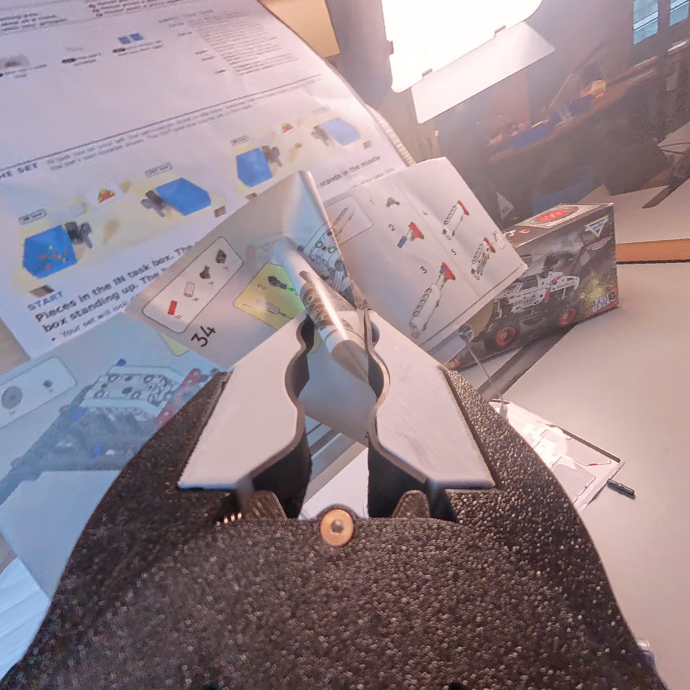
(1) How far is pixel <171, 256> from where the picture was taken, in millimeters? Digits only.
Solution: 179
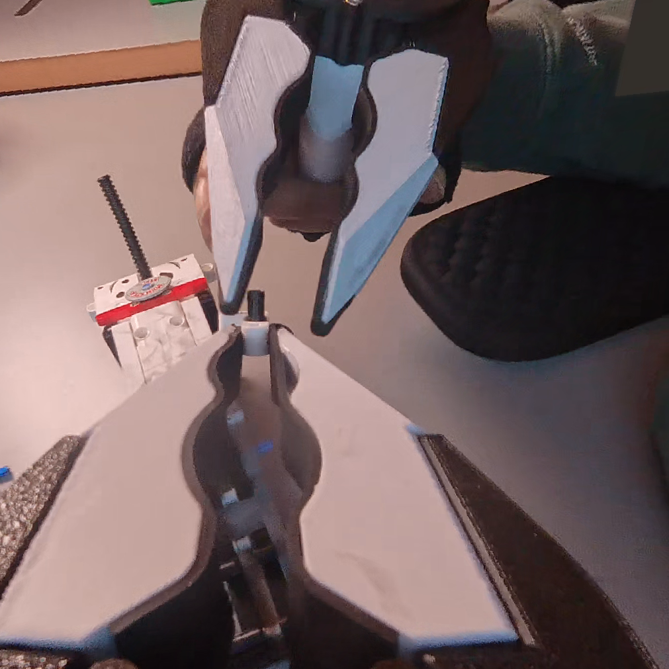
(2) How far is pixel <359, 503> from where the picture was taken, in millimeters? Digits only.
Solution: 82
